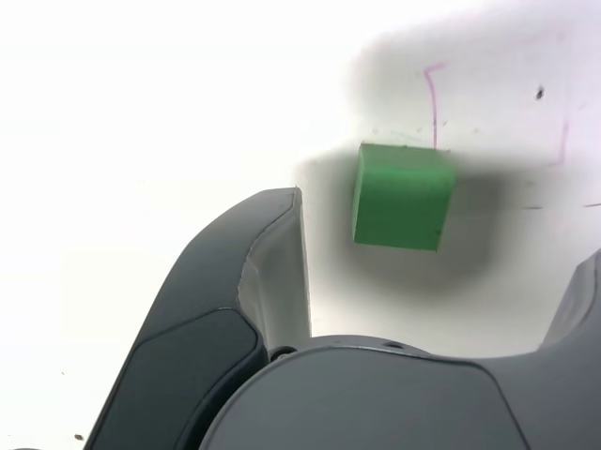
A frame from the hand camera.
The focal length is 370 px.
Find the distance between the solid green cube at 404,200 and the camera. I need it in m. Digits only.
0.170
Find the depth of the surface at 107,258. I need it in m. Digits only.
0.251
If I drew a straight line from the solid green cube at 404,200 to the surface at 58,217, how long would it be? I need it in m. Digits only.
0.220
